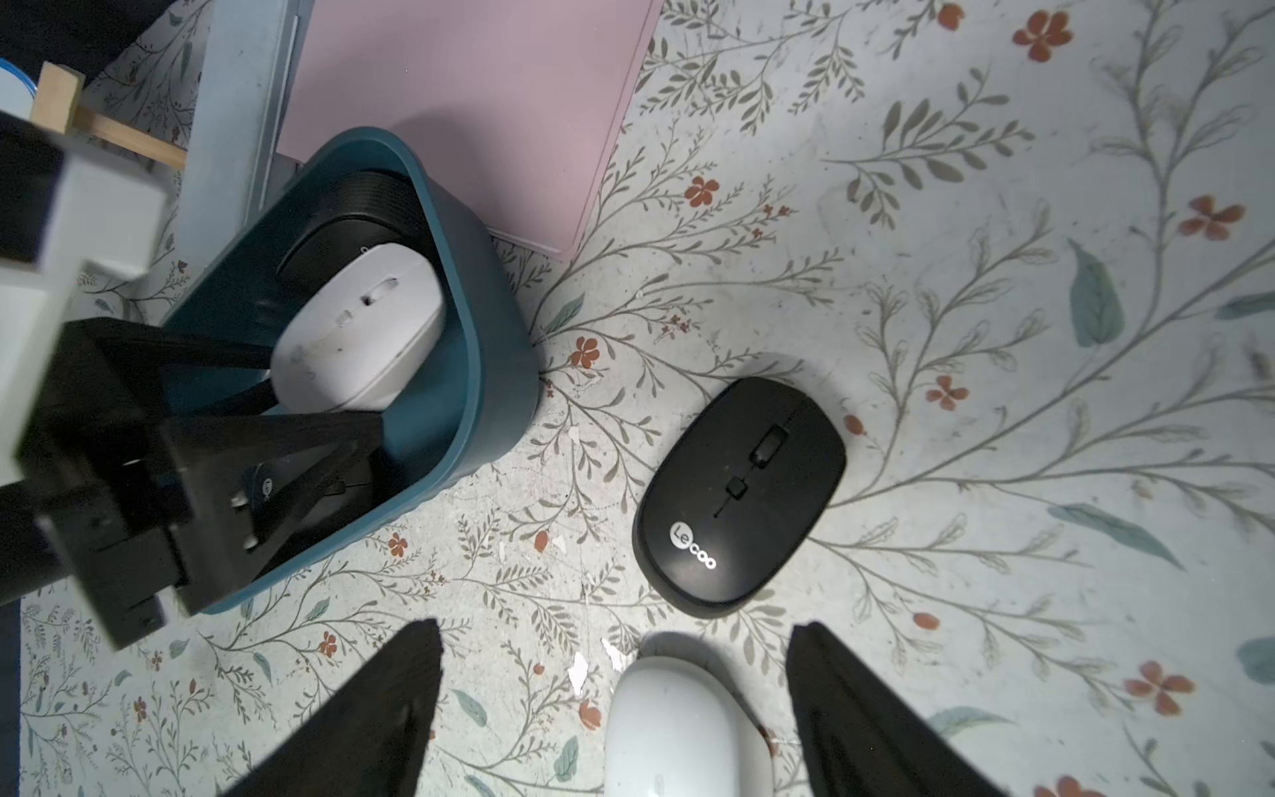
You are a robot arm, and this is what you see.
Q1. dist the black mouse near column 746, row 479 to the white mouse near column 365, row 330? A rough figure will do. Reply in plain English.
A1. Just about 0.17 m.

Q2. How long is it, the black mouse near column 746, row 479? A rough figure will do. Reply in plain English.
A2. I'd guess 0.09 m.

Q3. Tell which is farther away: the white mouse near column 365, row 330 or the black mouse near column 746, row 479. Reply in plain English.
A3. Farther: the white mouse

